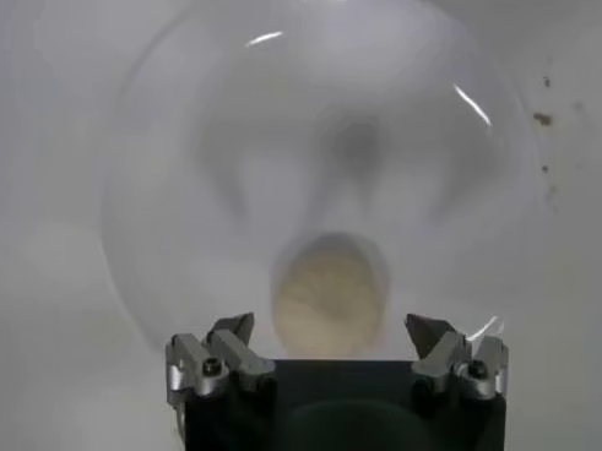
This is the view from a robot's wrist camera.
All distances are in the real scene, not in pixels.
Prompt: Tell me the distance between the point at (86,292) and the point at (580,123).
Response: Roughly 38.9 centimetres in a straight line.

Prompt: The point at (128,332): less than 40 centimetres from camera?
Response: Yes.

Prompt: How far from the camera would you say the point at (118,103) is?
Response: 28.7 centimetres, roughly.

Prompt: Looking at this photo, what's the depth of the point at (86,292)?
Response: Around 29.1 centimetres.

Prompt: Tell me the distance between the point at (44,23) and the point at (565,21).
Response: Close to 38.0 centimetres.

Prompt: Find the distance between the point at (124,80) and the camera.
Response: About 28.7 centimetres from the camera.

Prompt: The point at (580,123) — depth?
Response: About 29.8 centimetres.

